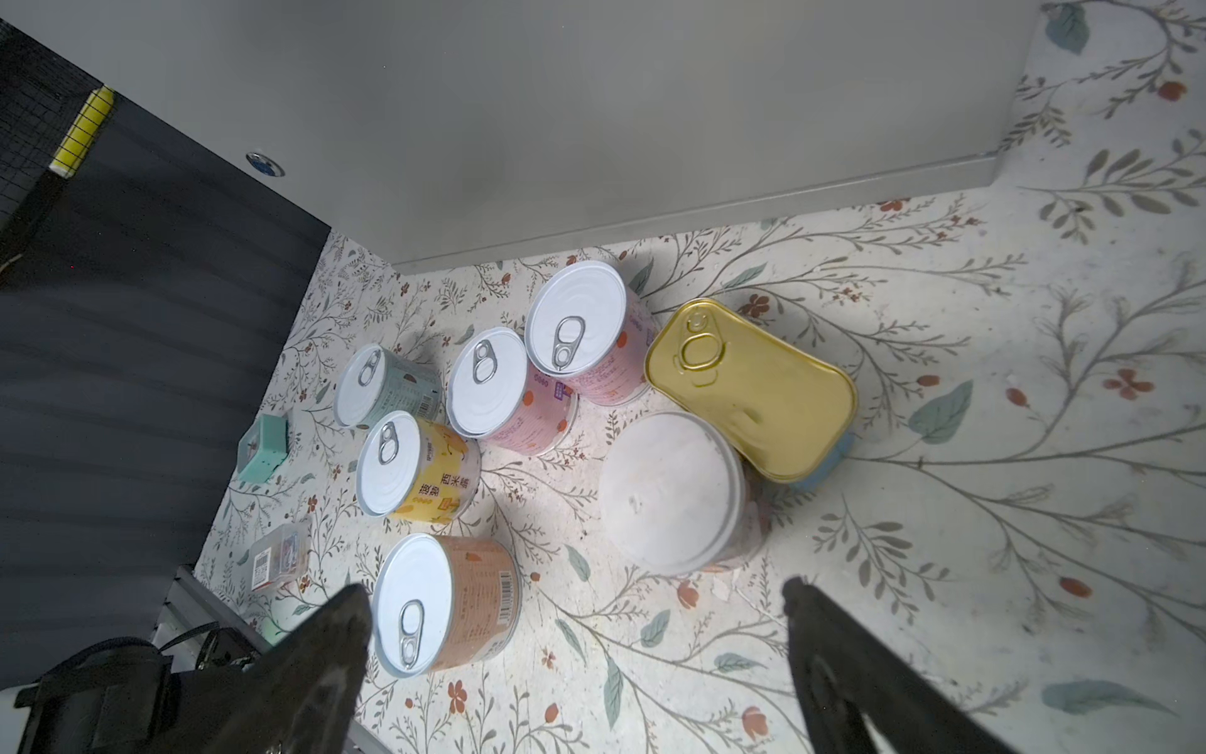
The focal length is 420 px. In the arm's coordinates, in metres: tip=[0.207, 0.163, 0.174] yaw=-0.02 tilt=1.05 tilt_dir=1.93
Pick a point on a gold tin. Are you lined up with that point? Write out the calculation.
Gold tin: pixel (751, 385)
Going straight down, the gripper lands at: (746, 601)
Error right in the picture: about 0.029 m
Error up in the picture: about 0.088 m
Picture right, in the arm's axes = (cos(yaw), sin(yaw)) = (cos(-0.02), sin(-0.02)) = (1.000, -0.020)
Picture up, in the arm's axes = (-sin(yaw), cos(yaw)) = (0.020, 1.000)
Move = error right * picture right + error up * picture up = 0.029 * (1.000, -0.020) + 0.088 * (0.020, 1.000) = (0.031, 0.087) m
Goal = tip + move = (0.207, 0.163) + (0.031, 0.087) = (0.238, 0.250) m
Length of the move = sqrt(0.031^2 + 0.087^2) = 0.092 m
Lined up (within 0.02 m)? 0.092 >= 0.02, so no
